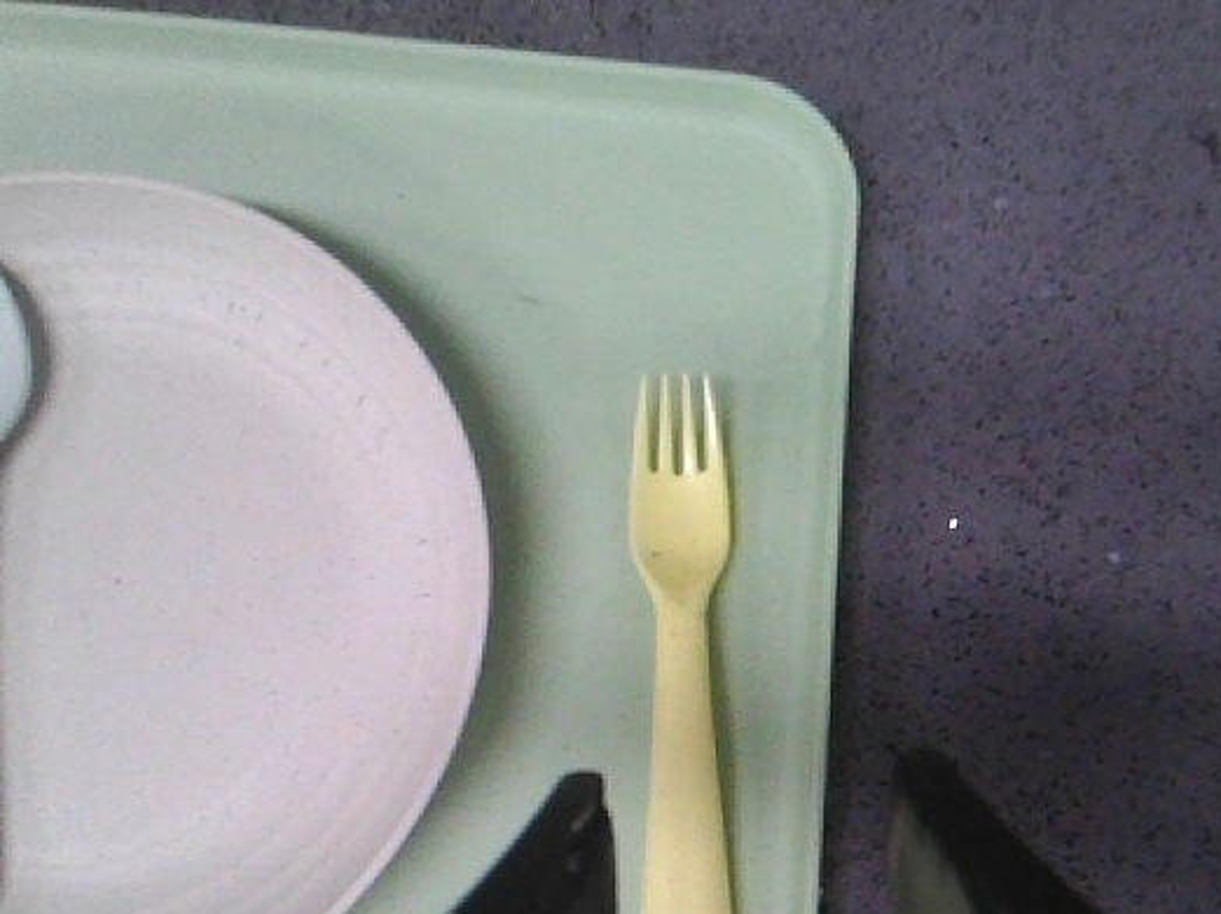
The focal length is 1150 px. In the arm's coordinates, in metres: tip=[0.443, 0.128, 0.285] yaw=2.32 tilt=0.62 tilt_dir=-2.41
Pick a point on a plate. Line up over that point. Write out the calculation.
Plate: pixel (246, 538)
Going straight down, the gripper lands at: (764, 849)
Gap right in the picture: about -0.124 m
Gap up in the picture: about 0.077 m
Picture right, in the arm's axes = (cos(yaw), sin(yaw)) = (cos(2.32), sin(2.32)) = (-0.681, 0.732)
Picture up, in the arm's axes = (-sin(yaw), cos(yaw)) = (-0.732, -0.681)
Move = gap right * picture right + gap up * picture up = -0.124 * (-0.681, 0.732) + 0.077 * (-0.732, -0.681) = (0.028, -0.143) m
New position = tip + move = (0.443, 0.128) + (0.028, -0.143) = (0.471, -0.015) m
Length of the move = sqrt(0.028^2 + (-0.143)^2) = 0.146 m
Lined up to begin with (within 0.02 m)? 0.146 >= 0.02, so no
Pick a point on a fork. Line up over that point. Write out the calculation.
Fork: pixel (679, 492)
Going straight down, the gripper lands at: (764, 849)
Gap right in the picture: about -0.019 m
Gap up in the picture: about 0.087 m
Picture right, in the arm's axes = (cos(yaw), sin(yaw)) = (cos(2.32), sin(2.32)) = (-0.681, 0.732)
Picture up, in the arm's axes = (-sin(yaw), cos(yaw)) = (-0.732, -0.681)
Move = gap right * picture right + gap up * picture up = -0.019 * (-0.681, 0.732) + 0.087 * (-0.732, -0.681) = (-0.051, -0.073) m
New position = tip + move = (0.443, 0.128) + (-0.051, -0.073) = (0.392, 0.055) m
Length of the move = sqrt((-0.051)^2 + (-0.073)^2) = 0.089 m
Lined up to begin with (within 0.02 m)? 0.089 >= 0.02, so no
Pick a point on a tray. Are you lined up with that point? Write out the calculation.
Tray: pixel (578, 227)
Going straight down, the gripper lands at: (764, 849)
Gap right in the picture: about -0.045 m
Gap up in the picture: about 0.160 m
Picture right, in the arm's axes = (cos(yaw), sin(yaw)) = (cos(2.32), sin(2.32)) = (-0.681, 0.732)
Picture up, in the arm's axes = (-sin(yaw), cos(yaw)) = (-0.732, -0.681)
Move = gap right * picture right + gap up * picture up = -0.045 * (-0.681, 0.732) + 0.160 * (-0.732, -0.681) = (-0.086, -0.142) m
New position = tip + move = (0.443, 0.128) + (-0.086, -0.142) = (0.357, -0.014) m
Length of the move = sqrt((-0.086)^2 + (-0.142)^2) = 0.166 m
Lined up (within 0.02 m)? 0.166 >= 0.02, so no
